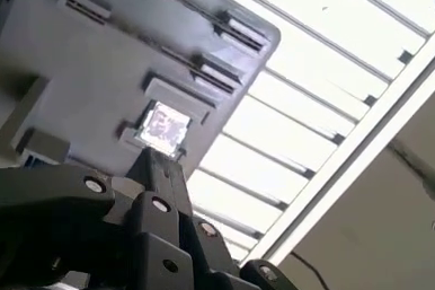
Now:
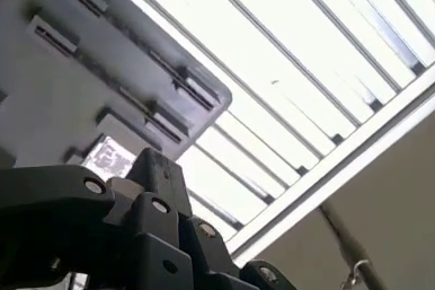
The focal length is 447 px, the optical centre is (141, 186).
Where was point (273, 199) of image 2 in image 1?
[342, 138]
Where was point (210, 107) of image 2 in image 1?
[259, 47]
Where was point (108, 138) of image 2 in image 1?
[158, 103]
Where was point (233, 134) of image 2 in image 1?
[288, 75]
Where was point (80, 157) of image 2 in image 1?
[133, 129]
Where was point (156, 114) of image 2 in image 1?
[203, 66]
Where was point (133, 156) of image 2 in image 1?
[187, 117]
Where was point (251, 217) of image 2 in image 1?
[322, 162]
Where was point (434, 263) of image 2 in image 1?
out of view
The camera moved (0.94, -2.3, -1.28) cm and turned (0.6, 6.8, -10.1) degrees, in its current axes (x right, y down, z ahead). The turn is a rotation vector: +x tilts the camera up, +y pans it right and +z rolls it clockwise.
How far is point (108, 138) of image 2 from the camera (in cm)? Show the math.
Match in image 1: (158, 103)
Lens distortion: small
With the camera's turn undone = (158, 103) rotated by (-0.6, -6.8, 10.1) degrees = (119, 107)
Parallax in y = 107 − 138 = -31 px
Pixels from centre = 107 − 186 = -79 px
Depth = (focal length × move down − pixels from centre × move ahead) / parallax = (447 × (-2.3) − (-79) × (-1.28)) / (-31) = (-1028.1 − 101.12) / (-31) = -1129.22 / (-31) = 36.4 cm
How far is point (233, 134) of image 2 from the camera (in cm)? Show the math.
Match in image 1: (288, 75)
Lens distortion: small
With the camera's turn undone = (288, 75) rotated by (-0.6, -6.8, 10.1) degrees = (247, 105)
Parallax in y = 105 − 134 = -29 px
Pixels from centre = 105 − 186 = -81 px
Depth = (focal length × move down − pixels from centre × move ahead) / parallax = (447 × (-2.3) − (-81) × (-1.28)) / (-29) = (-1028.1 − 103.68) / (-29) = -1131.78 / (-29) = 39.0 cm
